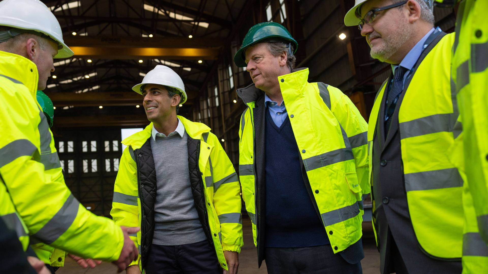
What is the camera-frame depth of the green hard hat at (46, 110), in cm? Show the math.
Opposite edges: (37, 90), (52, 124)
True size across the view ≈ 29.2 cm
Size in pixels = sqrt((52 - 37)^2 + (124 - 90)^2) = 37 px
Focal length ≈ 340 px
Distance from the camera = focal length * true size / size in pixels = 340 * 29.2 / 37 = 268.3 cm
